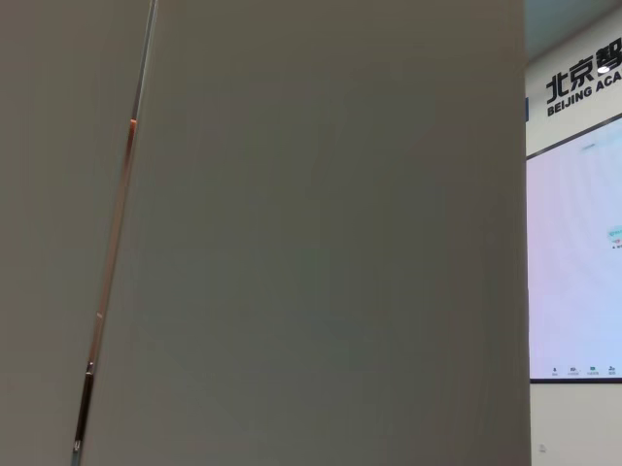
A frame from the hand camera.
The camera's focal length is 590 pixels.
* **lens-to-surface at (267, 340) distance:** 46.6 centimeters
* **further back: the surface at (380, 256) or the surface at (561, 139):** the surface at (561, 139)
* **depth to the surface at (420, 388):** 52.9 centimeters
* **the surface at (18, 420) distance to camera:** 37.7 centimeters
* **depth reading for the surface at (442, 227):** 57.2 centimeters
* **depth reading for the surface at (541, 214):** 543.4 centimeters
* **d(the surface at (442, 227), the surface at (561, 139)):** 538.5 centimeters
